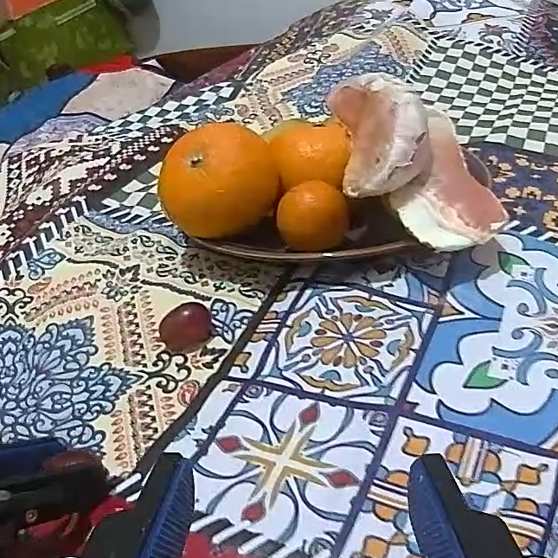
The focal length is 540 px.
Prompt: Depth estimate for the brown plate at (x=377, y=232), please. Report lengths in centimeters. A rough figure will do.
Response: About 27 centimeters.

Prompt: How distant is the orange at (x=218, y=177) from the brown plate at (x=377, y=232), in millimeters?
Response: About 87 millimeters.

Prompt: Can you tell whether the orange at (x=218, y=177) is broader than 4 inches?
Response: No.

